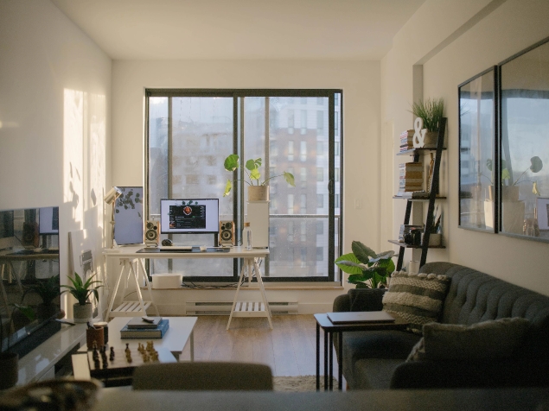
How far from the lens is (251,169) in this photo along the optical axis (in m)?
5.52

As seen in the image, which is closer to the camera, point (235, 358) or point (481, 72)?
point (481, 72)

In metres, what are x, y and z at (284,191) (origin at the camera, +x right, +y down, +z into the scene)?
(0.12, -0.16, 5.97)

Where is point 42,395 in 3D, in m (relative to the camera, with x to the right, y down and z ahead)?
(-0.24, 0.19, 0.53)

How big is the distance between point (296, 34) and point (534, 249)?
3053mm

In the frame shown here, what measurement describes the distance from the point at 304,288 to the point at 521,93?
348 cm

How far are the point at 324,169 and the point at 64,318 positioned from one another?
3192 mm

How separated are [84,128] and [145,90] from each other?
1.28m

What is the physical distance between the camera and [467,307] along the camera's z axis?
9.60ft

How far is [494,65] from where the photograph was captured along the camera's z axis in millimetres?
3155

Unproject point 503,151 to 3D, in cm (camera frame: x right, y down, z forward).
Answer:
(131, -31, 303)

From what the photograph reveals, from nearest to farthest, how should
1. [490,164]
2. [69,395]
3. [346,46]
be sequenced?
[69,395], [490,164], [346,46]

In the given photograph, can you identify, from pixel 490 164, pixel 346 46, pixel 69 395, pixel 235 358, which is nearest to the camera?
pixel 69 395

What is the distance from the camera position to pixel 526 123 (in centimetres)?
275

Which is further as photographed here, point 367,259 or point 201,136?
point 201,136

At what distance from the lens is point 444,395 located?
90 cm

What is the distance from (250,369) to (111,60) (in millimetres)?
5169

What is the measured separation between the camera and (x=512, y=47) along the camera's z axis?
2.96 metres

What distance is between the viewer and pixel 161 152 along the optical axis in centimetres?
594

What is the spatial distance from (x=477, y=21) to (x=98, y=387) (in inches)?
136

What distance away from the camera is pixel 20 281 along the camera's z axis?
3.07 metres

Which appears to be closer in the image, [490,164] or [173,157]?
[490,164]

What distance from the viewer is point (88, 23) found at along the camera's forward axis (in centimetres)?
459
